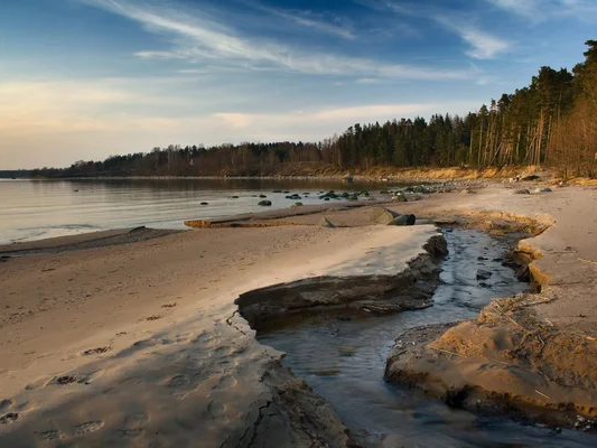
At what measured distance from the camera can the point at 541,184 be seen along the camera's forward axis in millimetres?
39723

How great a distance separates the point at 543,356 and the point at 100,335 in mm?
5651

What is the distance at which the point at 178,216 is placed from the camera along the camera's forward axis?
31017mm

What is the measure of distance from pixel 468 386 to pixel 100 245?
1709cm

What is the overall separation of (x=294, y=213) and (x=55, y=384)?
25511 mm

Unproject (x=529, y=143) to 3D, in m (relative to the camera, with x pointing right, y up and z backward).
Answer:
(32.84, 11.41, -62.41)

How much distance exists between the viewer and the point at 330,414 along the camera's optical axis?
438cm

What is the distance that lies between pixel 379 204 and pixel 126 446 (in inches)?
1253

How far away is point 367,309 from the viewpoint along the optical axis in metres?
8.49

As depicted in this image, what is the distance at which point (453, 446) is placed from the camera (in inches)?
167

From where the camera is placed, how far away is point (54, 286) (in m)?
10.3

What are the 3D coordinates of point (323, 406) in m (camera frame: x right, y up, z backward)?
(0.26, -1.90, -4.52)

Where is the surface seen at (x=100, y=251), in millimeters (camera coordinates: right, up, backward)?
(-7594, -1051, -16396)

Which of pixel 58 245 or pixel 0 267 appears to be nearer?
pixel 0 267

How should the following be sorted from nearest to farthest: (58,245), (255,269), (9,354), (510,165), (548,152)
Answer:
(9,354) → (255,269) → (58,245) → (548,152) → (510,165)

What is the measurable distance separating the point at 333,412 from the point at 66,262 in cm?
1242

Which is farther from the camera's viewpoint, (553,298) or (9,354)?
(553,298)

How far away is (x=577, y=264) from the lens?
9037mm

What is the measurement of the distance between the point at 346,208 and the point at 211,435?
2854 cm

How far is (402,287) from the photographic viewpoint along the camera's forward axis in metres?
9.51

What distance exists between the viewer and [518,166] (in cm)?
6440

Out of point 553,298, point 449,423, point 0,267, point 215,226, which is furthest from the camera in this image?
point 215,226

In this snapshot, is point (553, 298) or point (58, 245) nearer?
point (553, 298)
